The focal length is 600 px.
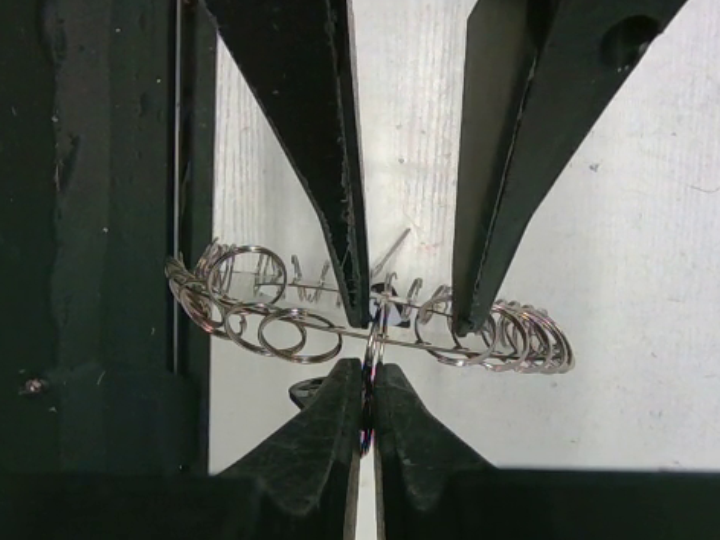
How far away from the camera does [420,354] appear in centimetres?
35.6

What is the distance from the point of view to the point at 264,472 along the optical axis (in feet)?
0.259

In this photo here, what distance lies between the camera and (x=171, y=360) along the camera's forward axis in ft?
1.168

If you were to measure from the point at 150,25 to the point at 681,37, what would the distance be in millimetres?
306

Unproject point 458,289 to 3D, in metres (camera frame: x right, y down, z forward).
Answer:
(0.023, 0.005, 0.139)

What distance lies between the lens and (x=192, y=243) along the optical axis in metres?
0.353

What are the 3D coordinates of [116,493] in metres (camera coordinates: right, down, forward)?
(-0.013, 0.012, 0.033)

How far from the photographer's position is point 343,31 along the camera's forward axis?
0.286ft

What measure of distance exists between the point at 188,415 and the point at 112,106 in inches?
7.23

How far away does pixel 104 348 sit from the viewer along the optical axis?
35.3 cm

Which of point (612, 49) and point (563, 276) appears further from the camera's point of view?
point (563, 276)

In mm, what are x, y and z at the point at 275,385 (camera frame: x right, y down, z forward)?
(-50, 68, 356)

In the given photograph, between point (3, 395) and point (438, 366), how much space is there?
256mm

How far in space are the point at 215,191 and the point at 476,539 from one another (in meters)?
0.335

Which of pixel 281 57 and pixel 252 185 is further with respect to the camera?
pixel 252 185

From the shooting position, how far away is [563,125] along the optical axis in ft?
0.324

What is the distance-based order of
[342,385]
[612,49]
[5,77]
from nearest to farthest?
[612,49]
[342,385]
[5,77]

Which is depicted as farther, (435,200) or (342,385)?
(435,200)

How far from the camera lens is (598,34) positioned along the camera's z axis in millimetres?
84

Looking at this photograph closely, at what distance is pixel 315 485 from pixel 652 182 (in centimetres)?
34.3

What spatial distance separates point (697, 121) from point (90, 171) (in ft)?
1.166

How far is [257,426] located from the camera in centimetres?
35.7

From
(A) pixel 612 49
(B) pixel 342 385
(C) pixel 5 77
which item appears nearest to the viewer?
(A) pixel 612 49
